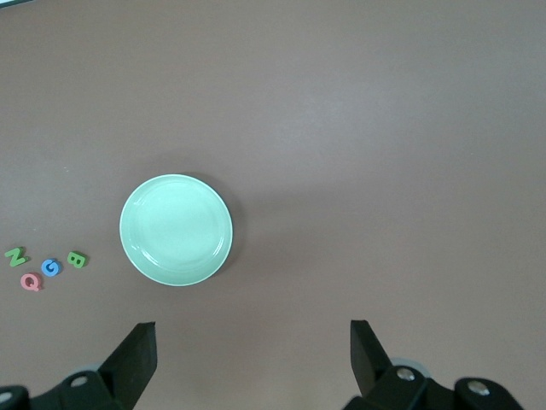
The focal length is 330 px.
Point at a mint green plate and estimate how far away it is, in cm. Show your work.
Location: (175, 222)
Edges: (119, 230), (232, 230)
Span in the image = 232 - 119 = 113 px
Physical span ~ 19.7 cm
Depth = focal length * physical span / span in the image = 330 * 19.7 / 113 = 57.5 cm
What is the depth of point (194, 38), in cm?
55.1
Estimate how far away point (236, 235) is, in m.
0.597
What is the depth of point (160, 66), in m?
0.559
